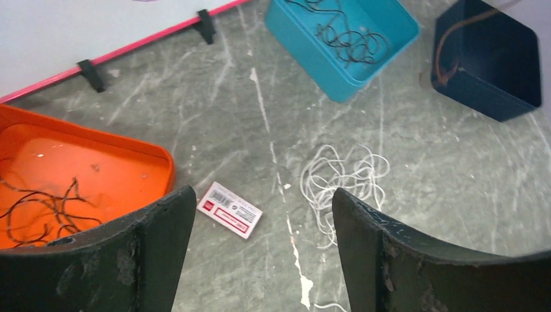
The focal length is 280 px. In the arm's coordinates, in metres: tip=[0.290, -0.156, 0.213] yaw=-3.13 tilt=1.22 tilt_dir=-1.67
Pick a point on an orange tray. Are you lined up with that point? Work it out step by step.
Orange tray: at (56, 153)
Spot straight below the gripper: (221, 221)
Error right in the picture: about -0.183 m
Error up in the picture: about 0.067 m
Picture right, in the arm's axes = (cos(yaw), sin(yaw)) = (cos(-3.13), sin(-3.13)) = (-1.000, -0.012)
Picture up, in the arm's axes = (-sin(yaw), cos(yaw)) = (0.012, -1.000)
Move = error right * picture right + error up * picture up = -0.183 * (-1.000, -0.012) + 0.067 * (0.012, -1.000) = (0.184, -0.065) m
Target = tip + move = (0.290, -0.156) + (0.184, -0.065) = (0.474, -0.221) m
Length of the move = sqrt(0.184^2 + (-0.065)^2) = 0.195 m
Lined up (within 0.02 m)? 0.195 >= 0.02, so no
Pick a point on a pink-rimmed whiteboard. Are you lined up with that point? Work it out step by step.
Pink-rimmed whiteboard: at (58, 32)
Spot straight below the gripper: (221, 221)
Error right in the picture: about -0.188 m
Error up in the picture: about 0.183 m
Picture right, in the arm's axes = (cos(yaw), sin(yaw)) = (cos(-3.13), sin(-3.13)) = (-1.000, -0.012)
Picture up, in the arm's axes = (-sin(yaw), cos(yaw)) = (0.012, -1.000)
Move = error right * picture right + error up * picture up = -0.188 * (-1.000, -0.012) + 0.183 * (0.012, -1.000) = (0.190, -0.181) m
Target = tip + move = (0.290, -0.156) + (0.190, -0.181) = (0.480, -0.337) m
Length of the move = sqrt(0.190^2 + (-0.181)^2) = 0.262 m
Lined up (within 0.02 m)? 0.262 >= 0.02, so no
